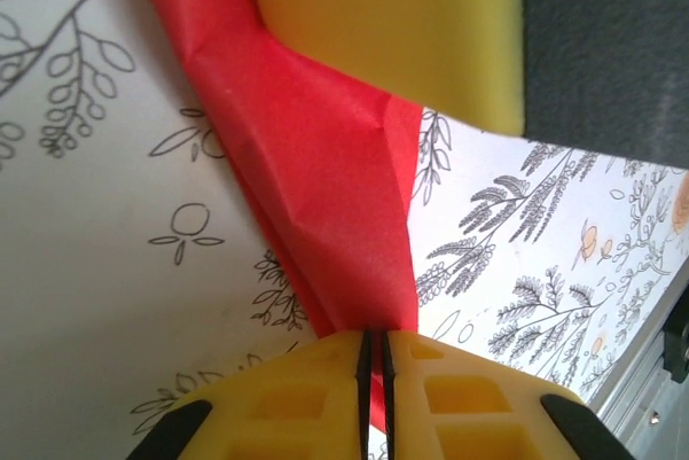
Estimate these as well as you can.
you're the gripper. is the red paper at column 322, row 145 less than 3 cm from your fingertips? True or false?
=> False
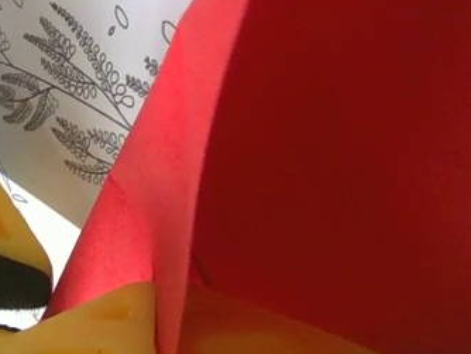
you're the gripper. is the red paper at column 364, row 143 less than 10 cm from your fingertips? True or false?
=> True
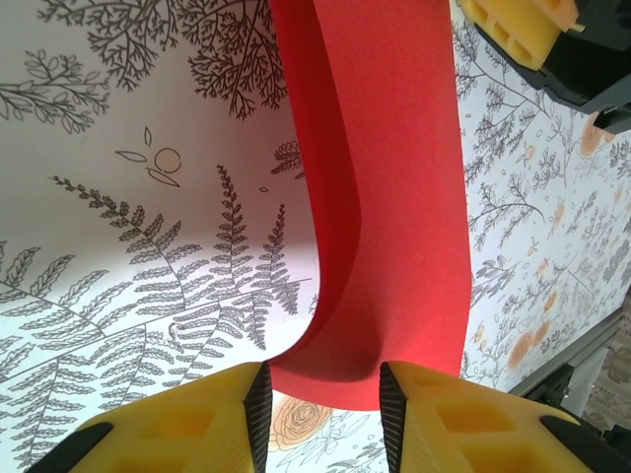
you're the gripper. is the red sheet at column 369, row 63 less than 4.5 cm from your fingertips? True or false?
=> False
